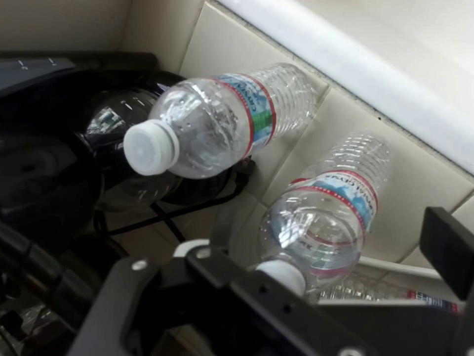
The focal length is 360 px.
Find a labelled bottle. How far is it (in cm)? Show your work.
Pixel: (220, 115)
Endpoints: (195, 79), (239, 159)
Span in pixels = √((239 - 195)² + (159 - 79)²) = 91 px
Real span ≈ 5.7 cm
Distance = focal length · real span / span in pixels = 360 · 5.7 / 91 = 22.5 cm
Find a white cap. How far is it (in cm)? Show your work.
Pixel: (150, 140)
Endpoints: (125, 156), (177, 139)
Span in pixels = √((177 - 125)² + (156 - 139)²) = 55 px
Real span ≈ 3.1 cm
Distance = focal length · real span / span in pixels = 360 · 3.1 / 55 = 20.3 cm
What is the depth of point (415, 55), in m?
0.415
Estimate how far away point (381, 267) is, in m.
0.359
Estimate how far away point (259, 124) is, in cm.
24.3
